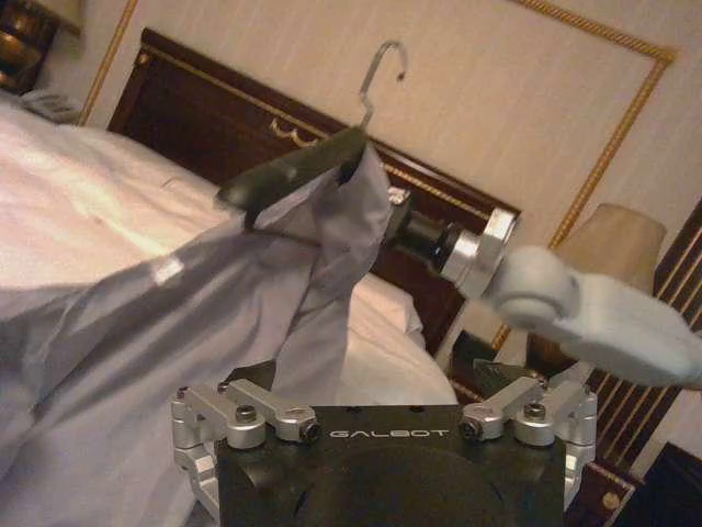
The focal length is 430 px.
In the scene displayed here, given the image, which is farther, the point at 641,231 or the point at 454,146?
the point at 454,146

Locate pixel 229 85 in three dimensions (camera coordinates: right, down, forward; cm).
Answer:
(-57.3, -86.1, 201.7)

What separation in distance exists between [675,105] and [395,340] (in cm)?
155.7

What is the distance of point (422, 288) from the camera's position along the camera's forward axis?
73.20 inches

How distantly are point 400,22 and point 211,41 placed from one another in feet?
3.047

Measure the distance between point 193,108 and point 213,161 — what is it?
0.282 metres

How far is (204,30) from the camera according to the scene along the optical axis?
6.932 feet

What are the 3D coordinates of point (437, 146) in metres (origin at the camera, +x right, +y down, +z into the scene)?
(0.368, -0.532, 1.875)

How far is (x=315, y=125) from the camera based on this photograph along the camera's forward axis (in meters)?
1.938

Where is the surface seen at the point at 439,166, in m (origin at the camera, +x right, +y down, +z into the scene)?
(0.377, -0.445, 1.874)

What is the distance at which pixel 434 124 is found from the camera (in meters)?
1.876

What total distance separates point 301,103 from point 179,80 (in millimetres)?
641

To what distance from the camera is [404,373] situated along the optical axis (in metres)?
0.854

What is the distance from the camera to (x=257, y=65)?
6.740 ft

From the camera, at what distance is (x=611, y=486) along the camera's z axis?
123.5 centimetres

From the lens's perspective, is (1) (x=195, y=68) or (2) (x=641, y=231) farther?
(1) (x=195, y=68)

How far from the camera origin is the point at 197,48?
2123 mm

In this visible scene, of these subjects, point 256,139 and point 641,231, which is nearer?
point 641,231

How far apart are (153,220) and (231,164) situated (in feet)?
3.663

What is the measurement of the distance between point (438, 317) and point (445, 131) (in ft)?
2.638

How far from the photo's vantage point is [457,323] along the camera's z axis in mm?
1834
